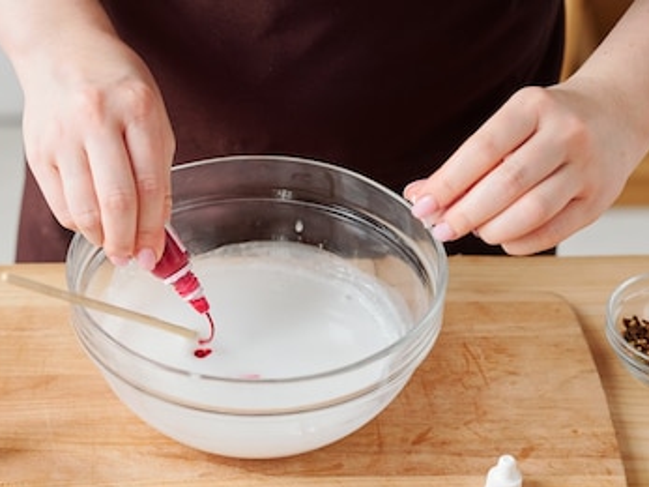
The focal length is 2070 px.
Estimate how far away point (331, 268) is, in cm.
125.7
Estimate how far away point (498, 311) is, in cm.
126.5
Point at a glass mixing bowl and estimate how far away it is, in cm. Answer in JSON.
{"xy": [272, 308], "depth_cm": 120.6}
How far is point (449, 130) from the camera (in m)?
1.330
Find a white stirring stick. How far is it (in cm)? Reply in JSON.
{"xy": [100, 306], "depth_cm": 112.0}
